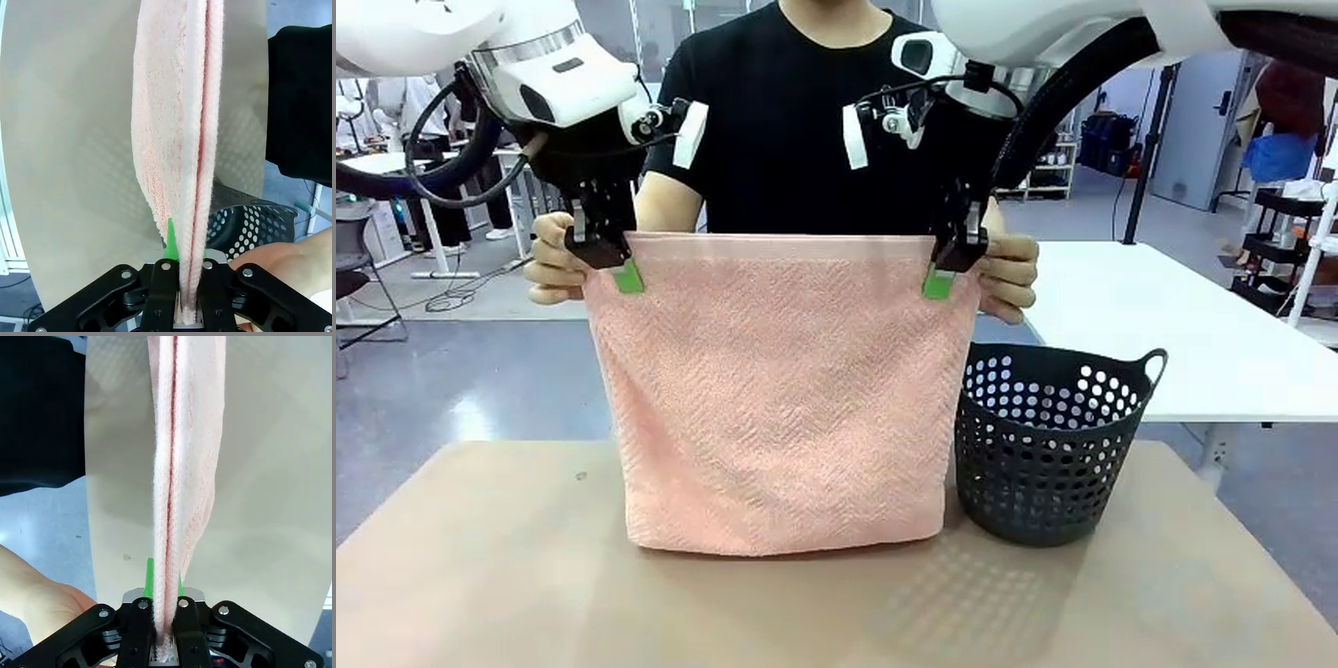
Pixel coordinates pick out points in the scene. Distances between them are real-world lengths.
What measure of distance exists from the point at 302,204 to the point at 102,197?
1.75 metres

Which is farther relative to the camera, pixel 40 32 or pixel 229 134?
pixel 229 134

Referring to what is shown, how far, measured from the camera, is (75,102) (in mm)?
463

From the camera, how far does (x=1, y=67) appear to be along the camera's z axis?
1.346 ft

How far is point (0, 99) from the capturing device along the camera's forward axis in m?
0.43

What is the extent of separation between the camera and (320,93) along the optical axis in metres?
0.41

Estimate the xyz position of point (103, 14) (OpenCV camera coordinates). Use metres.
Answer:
(-0.130, -0.308, 0.433)

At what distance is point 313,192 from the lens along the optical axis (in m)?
1.82

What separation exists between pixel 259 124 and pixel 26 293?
1.85 metres

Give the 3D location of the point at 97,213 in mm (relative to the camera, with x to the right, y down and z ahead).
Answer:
(-148, 102, 523)

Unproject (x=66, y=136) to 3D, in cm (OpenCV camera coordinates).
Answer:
(-19.9, -5.9, 47.4)

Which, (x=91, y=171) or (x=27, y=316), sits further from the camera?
(x=27, y=316)

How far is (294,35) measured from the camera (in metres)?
0.47

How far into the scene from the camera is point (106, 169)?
0.51m

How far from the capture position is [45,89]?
443mm

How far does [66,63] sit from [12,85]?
12.3cm

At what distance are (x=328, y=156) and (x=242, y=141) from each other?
0.20m

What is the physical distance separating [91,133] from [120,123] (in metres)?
0.06

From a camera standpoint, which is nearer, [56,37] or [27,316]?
[56,37]

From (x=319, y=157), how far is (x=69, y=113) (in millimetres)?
518

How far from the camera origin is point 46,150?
0.47 metres

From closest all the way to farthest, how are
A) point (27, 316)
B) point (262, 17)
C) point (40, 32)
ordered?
point (40, 32) < point (262, 17) < point (27, 316)

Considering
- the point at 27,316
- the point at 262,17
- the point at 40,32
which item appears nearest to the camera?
the point at 40,32
